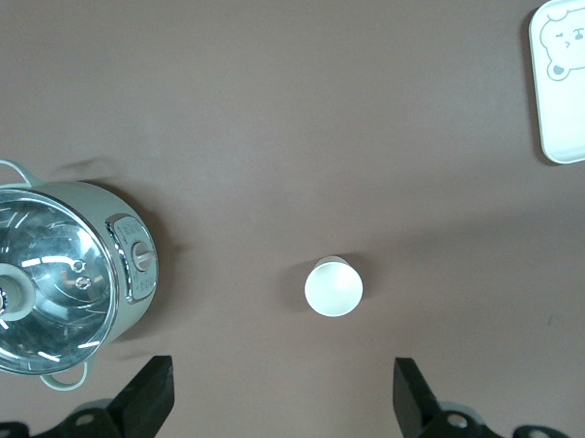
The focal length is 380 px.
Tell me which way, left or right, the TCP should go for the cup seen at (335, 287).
right
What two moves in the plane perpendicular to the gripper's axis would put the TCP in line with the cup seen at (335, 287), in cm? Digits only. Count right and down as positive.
[4.8, 3.6]
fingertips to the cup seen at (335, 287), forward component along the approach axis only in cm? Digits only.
33.7
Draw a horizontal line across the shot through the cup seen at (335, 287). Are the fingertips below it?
yes
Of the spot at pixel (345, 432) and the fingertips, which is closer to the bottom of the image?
the spot at pixel (345, 432)
